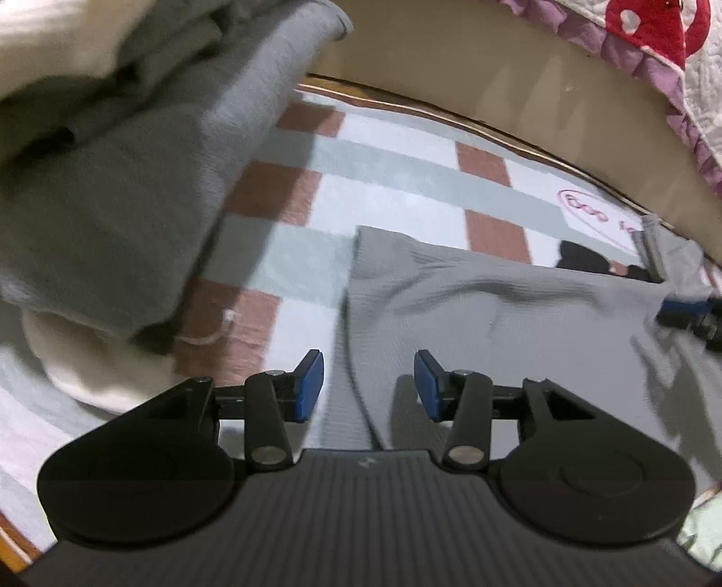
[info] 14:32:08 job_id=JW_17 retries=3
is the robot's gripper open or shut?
it's open, with a gap between the two blue-tipped fingers.
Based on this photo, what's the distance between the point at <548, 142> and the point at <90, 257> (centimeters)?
52.2 centimetres
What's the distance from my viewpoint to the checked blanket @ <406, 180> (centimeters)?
32.2 centimetres
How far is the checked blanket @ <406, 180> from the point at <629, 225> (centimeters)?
39.1 centimetres
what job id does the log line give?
the job id is JW_17.
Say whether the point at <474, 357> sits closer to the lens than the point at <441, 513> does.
No
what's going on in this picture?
a black gripper with blue fingertips is over a grey cloth lying on a checked blanket, with a pile of folded fabric on the left and part of a quilt with a purple ruffle at the top right.
